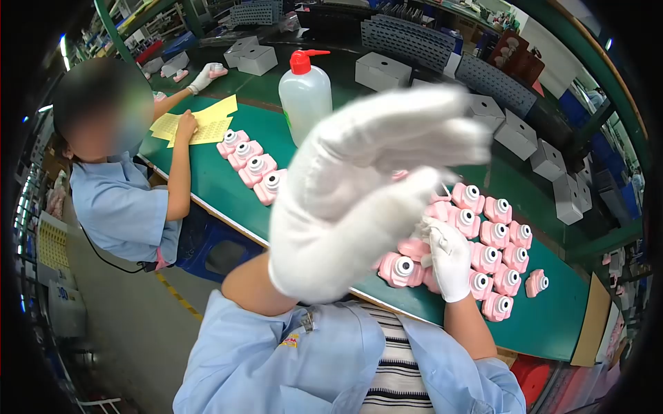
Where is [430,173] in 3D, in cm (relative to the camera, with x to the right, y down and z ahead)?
(3.0, -1.4, 6.2)

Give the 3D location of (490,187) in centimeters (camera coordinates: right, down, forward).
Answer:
(40.7, -7.7, 44.3)

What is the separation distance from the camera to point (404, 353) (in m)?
0.205

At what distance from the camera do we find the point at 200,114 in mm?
520

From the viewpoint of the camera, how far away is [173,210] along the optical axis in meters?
0.379

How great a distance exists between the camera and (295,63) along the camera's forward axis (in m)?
0.273

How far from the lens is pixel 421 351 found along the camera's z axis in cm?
19.8

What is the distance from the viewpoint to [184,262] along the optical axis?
25.97 inches

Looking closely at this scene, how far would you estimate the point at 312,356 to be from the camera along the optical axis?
189mm

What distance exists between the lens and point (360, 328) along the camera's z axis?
238 millimetres

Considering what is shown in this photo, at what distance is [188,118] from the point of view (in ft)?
1.538
